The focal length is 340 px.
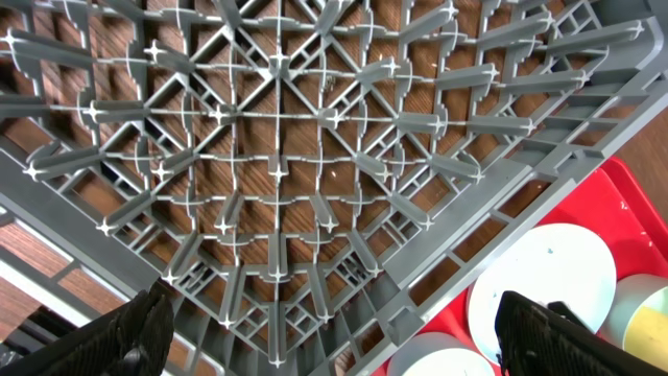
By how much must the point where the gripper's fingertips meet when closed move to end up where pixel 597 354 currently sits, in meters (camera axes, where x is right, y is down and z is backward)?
(0.048, -0.004, 0.035)

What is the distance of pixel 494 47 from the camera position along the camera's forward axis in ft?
1.05

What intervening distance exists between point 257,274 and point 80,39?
247 mm

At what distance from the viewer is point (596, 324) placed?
15.58 inches

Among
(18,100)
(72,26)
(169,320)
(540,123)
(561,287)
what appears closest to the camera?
(169,320)

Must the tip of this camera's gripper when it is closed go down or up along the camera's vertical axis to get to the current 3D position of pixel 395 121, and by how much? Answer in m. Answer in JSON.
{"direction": "up", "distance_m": 0.095}

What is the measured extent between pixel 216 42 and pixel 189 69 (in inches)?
1.29

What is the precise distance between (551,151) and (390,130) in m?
0.14

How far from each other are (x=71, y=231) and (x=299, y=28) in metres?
0.24

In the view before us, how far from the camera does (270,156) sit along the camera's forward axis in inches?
11.69

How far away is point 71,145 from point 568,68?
0.45 m

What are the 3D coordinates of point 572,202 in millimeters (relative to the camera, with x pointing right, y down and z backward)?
(267, 15, -377)

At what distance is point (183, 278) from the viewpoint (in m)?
0.31

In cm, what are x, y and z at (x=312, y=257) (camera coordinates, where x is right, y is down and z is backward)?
(-2.2, 6.9, -34.1)

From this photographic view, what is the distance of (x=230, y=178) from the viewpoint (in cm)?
30.9

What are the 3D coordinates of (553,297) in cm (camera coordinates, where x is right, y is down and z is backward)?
(24.9, 12.3, -38.1)

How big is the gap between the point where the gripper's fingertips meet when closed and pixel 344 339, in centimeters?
23.6

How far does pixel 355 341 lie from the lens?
296mm

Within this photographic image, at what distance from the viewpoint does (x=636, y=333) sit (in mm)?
375

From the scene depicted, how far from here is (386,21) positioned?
29.6cm

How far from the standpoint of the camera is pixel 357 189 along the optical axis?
0.33 metres

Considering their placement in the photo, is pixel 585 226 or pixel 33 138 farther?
pixel 585 226

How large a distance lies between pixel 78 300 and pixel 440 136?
305 mm

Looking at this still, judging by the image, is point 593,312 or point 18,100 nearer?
point 18,100

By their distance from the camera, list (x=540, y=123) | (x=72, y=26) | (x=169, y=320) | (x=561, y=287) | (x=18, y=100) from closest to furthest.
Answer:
(x=169, y=320) < (x=18, y=100) < (x=72, y=26) < (x=540, y=123) < (x=561, y=287)

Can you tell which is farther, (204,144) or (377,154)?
(377,154)

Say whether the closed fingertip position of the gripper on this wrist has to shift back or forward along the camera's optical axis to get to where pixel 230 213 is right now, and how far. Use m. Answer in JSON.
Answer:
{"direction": "forward", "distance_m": 0.155}
